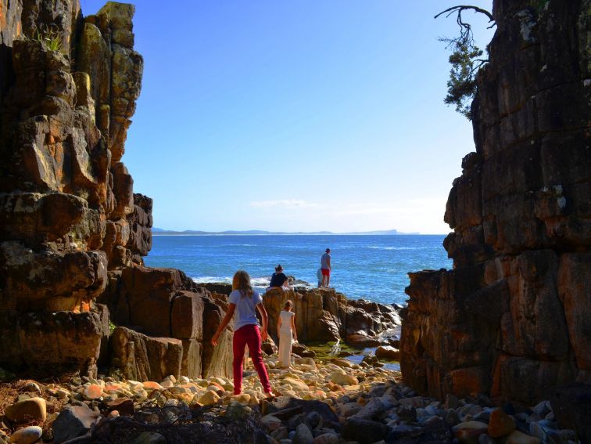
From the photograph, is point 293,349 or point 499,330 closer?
point 499,330

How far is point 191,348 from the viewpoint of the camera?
976 centimetres

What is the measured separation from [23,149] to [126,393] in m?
3.85

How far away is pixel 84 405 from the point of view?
6.06m

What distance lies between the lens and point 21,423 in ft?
18.4

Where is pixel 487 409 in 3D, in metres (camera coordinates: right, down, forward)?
(2.24, 2.18, 6.26)

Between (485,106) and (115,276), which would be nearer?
(485,106)

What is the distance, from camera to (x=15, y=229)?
25.1ft

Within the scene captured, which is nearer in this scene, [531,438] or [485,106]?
[531,438]

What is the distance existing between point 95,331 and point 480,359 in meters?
5.38

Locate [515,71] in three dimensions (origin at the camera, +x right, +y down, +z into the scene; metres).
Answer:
(2.98, -2.03, 7.25)

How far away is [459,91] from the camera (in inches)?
584

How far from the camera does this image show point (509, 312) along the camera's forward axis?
6941mm

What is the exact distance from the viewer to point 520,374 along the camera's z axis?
21.3 feet

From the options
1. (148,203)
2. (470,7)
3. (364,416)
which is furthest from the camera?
(148,203)

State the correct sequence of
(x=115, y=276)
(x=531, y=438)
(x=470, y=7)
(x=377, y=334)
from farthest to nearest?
(x=377, y=334) → (x=470, y=7) → (x=115, y=276) → (x=531, y=438)

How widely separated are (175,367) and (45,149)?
412cm

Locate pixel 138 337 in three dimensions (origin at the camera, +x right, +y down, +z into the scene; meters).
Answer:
(-2.56, 1.88, 8.76)

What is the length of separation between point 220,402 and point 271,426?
1.06 metres

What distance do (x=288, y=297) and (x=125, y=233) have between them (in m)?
9.43

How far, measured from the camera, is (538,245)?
668cm

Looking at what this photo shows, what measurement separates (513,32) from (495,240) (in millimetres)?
2850

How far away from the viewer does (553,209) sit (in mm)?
6453
